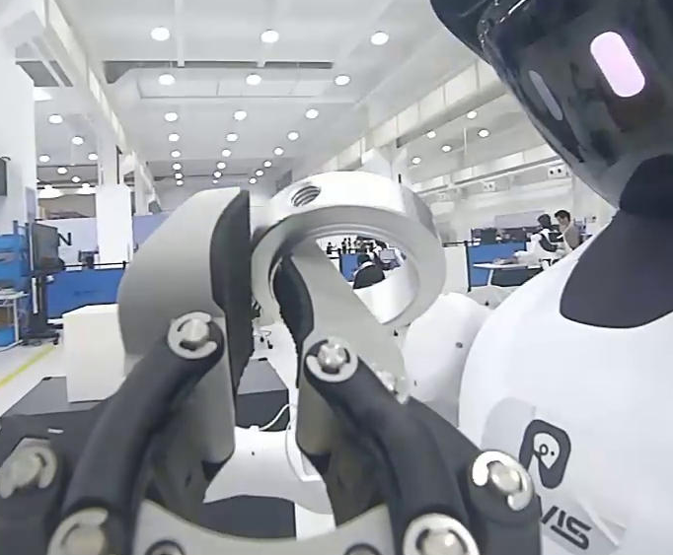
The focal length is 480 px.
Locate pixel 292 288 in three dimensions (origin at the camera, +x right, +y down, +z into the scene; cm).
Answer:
(-1.0, 0.3, 11.1)

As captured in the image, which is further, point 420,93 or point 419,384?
point 420,93

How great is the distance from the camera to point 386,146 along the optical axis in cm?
875.9

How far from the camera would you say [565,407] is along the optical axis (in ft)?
0.905

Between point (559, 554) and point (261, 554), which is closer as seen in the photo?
point (261, 554)

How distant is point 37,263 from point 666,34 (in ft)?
24.351

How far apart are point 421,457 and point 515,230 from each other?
9.028 m

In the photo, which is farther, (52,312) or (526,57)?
(52,312)

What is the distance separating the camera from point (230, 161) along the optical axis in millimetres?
8230

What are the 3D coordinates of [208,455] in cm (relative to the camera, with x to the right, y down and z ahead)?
(-2.5, 3.5, 9.2)

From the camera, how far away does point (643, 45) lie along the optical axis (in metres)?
0.253

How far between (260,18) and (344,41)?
58.64 inches

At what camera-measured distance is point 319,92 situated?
8.270 metres

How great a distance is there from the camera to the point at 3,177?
5427mm

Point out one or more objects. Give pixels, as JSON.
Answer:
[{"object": "metal ring", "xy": [422, 274]}]

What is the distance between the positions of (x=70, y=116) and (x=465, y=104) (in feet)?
22.196

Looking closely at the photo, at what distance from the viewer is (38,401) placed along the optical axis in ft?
3.963

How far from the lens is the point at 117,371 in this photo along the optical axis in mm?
1235
